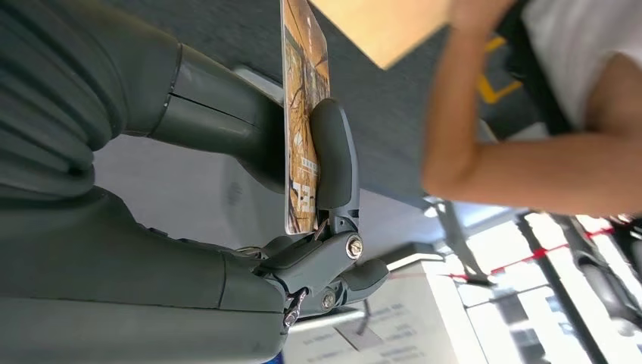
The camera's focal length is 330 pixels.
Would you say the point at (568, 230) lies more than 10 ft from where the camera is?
no
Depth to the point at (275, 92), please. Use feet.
4.9 ft
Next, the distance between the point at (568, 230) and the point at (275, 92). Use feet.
4.7 ft
